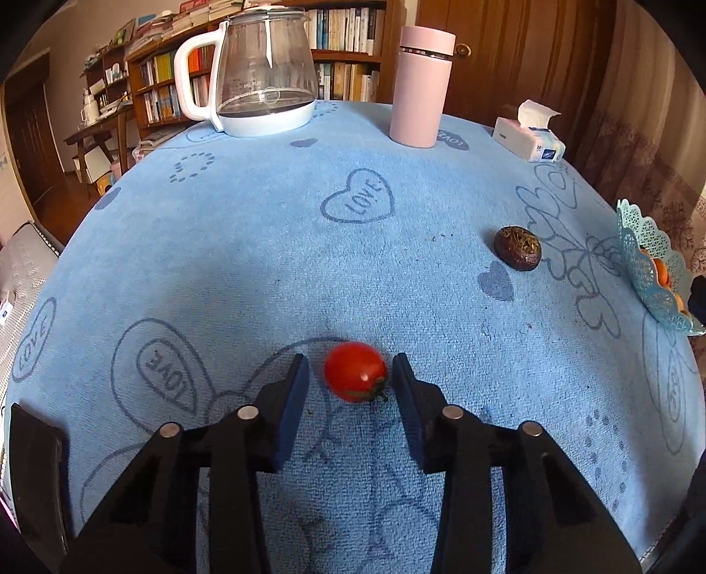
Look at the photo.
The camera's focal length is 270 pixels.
Operator: Could you estimate how far the point at (367, 257) is from the camera, in centimeters?
Robot: 17.2
Operator: I want the depth gap: how far behind the point at (349, 303) is the point at (359, 171), in centimeters?
Robot: 9.0
Operator: From this vantage point, how far off is the point at (310, 505), in centimeters?
Robot: 8.3
Operator: Depth of the point at (174, 307) from the viewer, in centimeters?
Robot: 13.6
Operator: The point at (428, 99) — depth, in centimeters?
Robot: 25.0
Operator: Where along the depth axis is the point at (395, 266), counting from the camera, in centimeters?
Robot: 17.0
Operator: How much is the distance from the point at (359, 171) to the point at (367, 257), in centimeters?
Robot: 11.3
